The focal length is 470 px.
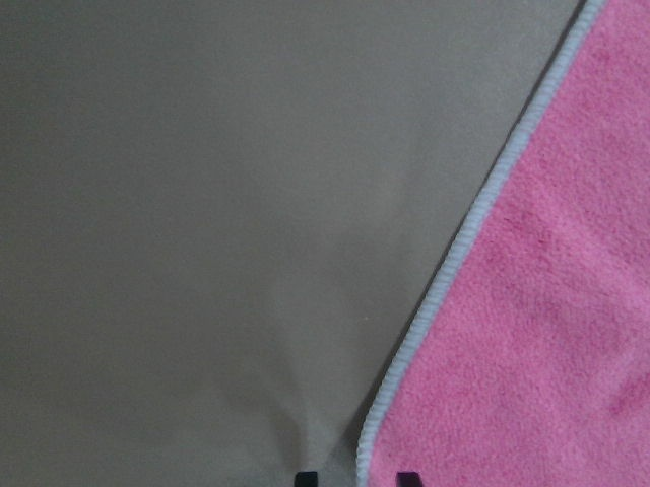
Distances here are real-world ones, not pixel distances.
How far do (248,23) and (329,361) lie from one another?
0.388 ft

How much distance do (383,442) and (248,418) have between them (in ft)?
0.16

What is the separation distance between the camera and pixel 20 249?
5.85 inches

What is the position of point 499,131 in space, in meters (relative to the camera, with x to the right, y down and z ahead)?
(0.064, -0.042, 0.173)

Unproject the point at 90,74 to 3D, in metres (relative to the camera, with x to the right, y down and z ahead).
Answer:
(-0.074, -0.054, 0.149)

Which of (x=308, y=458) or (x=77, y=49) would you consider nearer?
(x=77, y=49)

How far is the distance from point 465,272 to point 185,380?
0.346 feet

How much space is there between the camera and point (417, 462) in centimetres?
17.3

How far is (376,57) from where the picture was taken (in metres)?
0.16

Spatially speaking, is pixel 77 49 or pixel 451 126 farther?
pixel 451 126

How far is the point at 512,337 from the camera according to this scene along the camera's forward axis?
17.4 centimetres

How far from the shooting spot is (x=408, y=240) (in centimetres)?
17.0

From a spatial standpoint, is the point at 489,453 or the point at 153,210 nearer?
the point at 153,210

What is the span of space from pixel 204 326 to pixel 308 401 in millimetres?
45

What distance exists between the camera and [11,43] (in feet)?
0.47

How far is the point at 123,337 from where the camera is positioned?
0.16 m

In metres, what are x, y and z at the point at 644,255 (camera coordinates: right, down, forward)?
(0.122, 0.004, 0.180)

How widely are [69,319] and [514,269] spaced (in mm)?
154

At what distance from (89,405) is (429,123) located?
150 mm

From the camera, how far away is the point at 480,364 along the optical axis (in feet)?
0.57

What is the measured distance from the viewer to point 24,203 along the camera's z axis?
148mm
